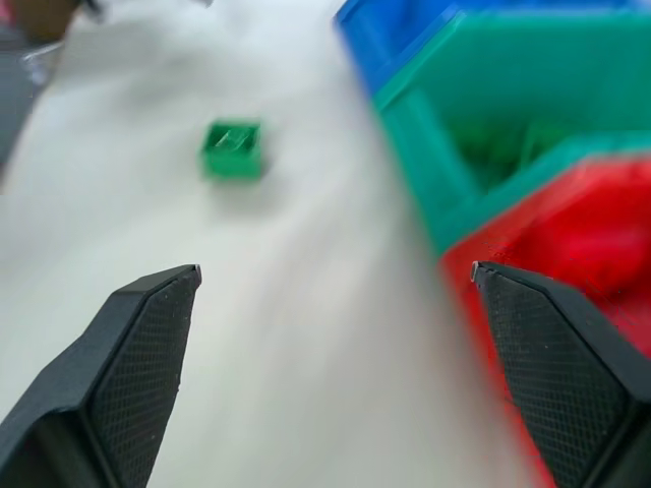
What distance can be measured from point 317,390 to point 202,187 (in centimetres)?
14.2

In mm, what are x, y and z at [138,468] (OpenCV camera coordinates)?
(-30, 38, 67)

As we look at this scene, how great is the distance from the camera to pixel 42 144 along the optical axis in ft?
0.854

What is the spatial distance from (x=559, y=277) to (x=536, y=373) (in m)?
0.082

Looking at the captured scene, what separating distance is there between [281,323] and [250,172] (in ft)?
0.325

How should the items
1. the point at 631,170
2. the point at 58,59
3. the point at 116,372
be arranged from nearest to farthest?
1. the point at 116,372
2. the point at 631,170
3. the point at 58,59

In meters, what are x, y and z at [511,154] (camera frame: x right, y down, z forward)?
(0.116, -0.054, 0.243)

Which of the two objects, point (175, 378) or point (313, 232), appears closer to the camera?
point (175, 378)

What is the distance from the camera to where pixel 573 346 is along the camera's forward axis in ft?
0.213

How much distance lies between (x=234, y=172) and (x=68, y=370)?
193 mm

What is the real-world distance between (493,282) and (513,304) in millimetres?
11

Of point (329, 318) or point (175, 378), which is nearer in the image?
point (175, 378)

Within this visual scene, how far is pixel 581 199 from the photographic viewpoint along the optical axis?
14.5cm

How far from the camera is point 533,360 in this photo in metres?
0.076

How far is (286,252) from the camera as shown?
0.217 m

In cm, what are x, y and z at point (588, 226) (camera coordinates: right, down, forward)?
(9.9, -0.6, 14.7)

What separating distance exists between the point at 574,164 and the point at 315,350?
5.03 inches

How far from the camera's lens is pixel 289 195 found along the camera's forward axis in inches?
9.60

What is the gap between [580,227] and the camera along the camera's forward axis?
0.147 metres

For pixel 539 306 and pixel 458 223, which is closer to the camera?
pixel 539 306

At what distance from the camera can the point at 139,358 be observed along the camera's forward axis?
0.067m

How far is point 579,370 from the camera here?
6.4 centimetres

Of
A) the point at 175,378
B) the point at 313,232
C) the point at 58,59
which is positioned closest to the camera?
the point at 175,378
